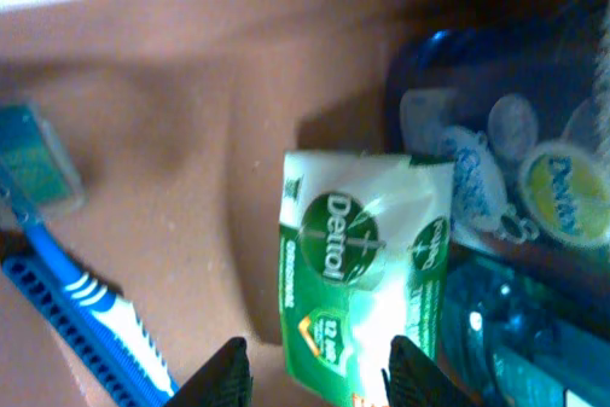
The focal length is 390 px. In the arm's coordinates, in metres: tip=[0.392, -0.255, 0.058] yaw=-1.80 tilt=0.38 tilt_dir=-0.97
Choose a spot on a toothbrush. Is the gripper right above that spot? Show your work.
Toothbrush: pixel (92, 302)
Where the gripper would land: (292, 303)
Gap right in the picture ≈ -0.064 m
Gap up in the picture ≈ -0.002 m
Picture right, in the arm's axes = (cos(yaw), sin(yaw)) = (cos(-1.80), sin(-1.80)) = (-0.227, -0.974)
Picture up, in the arm's axes = (-sin(yaw), cos(yaw)) = (0.974, -0.227)
Move = gap right × picture right + gap up × picture up = -0.064 × (-0.227, -0.974) + (-0.002) × (0.974, -0.227) = (0.013, 0.063) m
New position = tip + move = (0.392, -0.255) + (0.013, 0.063) = (0.405, -0.192) m
Distance to move = √(0.013² + 0.063²) = 0.064 m
Lined up (within 0.02 m)? 0.064 ≥ 0.02, so no
